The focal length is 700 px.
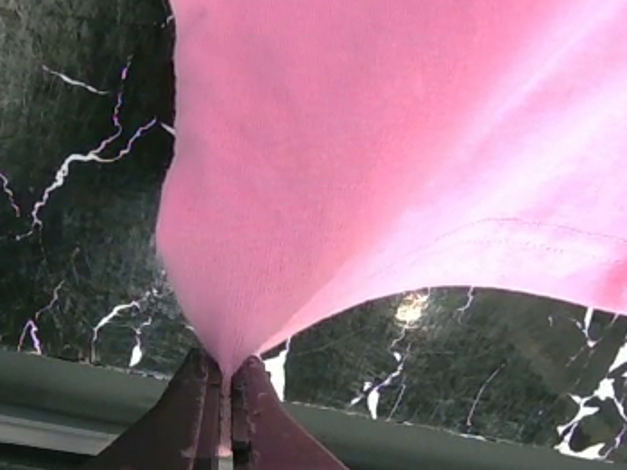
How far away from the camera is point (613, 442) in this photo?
0.862 ft

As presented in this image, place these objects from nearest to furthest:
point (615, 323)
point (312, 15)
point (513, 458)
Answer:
point (312, 15)
point (615, 323)
point (513, 458)

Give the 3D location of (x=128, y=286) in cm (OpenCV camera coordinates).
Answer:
(-5.2, 1.4, 19.1)

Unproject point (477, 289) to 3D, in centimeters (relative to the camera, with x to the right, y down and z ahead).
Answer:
(4.9, 1.7, 21.8)

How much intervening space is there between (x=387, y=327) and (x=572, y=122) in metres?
0.077

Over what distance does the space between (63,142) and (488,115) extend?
0.106 m

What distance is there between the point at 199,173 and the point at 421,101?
0.057 meters

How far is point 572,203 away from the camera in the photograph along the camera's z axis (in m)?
0.213

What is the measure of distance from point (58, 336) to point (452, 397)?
0.129 m

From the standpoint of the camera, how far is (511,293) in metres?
0.222

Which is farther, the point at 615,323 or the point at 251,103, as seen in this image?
the point at 615,323

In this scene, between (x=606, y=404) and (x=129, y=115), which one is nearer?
(x=129, y=115)

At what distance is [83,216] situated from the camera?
179 millimetres

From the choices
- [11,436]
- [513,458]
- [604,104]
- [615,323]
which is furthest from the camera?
[513,458]

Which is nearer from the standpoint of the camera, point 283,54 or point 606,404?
point 283,54

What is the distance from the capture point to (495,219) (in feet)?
0.684

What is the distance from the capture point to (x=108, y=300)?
0.629 feet

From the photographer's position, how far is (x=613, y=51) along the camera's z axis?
0.184 m

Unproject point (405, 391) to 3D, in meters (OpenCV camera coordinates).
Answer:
(0.030, 0.051, 0.230)

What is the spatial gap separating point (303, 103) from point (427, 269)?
0.066m

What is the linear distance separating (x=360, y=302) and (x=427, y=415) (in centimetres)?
5.5

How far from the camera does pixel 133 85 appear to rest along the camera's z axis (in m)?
0.168

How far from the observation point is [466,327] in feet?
0.733
